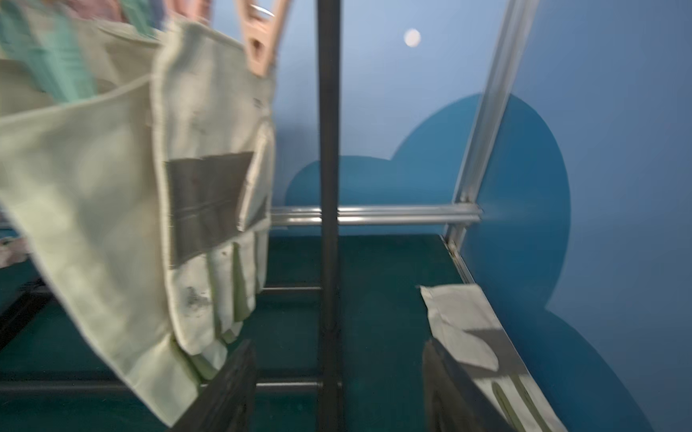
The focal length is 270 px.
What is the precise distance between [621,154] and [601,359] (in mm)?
225

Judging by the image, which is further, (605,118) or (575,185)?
(575,185)

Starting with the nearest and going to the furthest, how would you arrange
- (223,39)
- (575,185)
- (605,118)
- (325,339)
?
(223,39)
(605,118)
(575,185)
(325,339)

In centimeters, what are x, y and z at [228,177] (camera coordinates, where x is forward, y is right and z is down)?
(23.7, -10.7, -3.3)

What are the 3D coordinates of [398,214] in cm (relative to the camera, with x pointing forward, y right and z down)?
(60.0, 11.5, -0.5)

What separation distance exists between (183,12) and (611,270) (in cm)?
47.4

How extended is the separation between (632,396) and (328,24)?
0.467 m

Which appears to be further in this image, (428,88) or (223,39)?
(428,88)

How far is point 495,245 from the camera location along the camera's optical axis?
536 mm

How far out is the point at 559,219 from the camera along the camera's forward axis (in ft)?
1.265

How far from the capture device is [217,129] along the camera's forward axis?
0.209 meters

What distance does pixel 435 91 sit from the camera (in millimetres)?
516

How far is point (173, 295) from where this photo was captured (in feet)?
0.678

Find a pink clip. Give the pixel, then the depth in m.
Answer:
(259, 52), 0.167 m

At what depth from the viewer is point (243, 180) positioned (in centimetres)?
25.5

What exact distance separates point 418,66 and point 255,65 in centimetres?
40.8

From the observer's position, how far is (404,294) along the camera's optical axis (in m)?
0.557

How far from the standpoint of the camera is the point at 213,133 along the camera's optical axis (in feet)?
0.675
